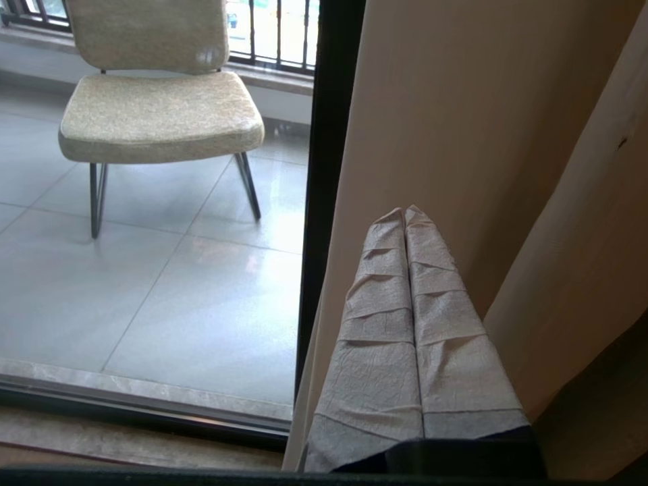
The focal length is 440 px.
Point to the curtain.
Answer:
[472,134]

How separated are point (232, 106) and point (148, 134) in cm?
31.0

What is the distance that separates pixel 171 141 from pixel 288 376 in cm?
81.0

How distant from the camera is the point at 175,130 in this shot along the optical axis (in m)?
1.452

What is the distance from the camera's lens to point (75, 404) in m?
1.179

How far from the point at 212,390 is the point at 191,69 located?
1250 millimetres

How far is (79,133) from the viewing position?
54.02 inches

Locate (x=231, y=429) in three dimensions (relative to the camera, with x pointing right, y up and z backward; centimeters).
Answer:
(-23.2, -47.9, -114.3)

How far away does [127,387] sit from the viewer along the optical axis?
4.049 feet

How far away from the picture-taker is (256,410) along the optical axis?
3.968ft

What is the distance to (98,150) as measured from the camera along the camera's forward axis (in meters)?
1.381

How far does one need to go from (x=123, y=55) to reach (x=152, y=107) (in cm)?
32.9

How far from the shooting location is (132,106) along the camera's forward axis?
154.8 cm

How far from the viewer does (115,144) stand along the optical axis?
1.385 metres

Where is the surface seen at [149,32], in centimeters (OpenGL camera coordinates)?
(-63.8, 77.9, -168.7)
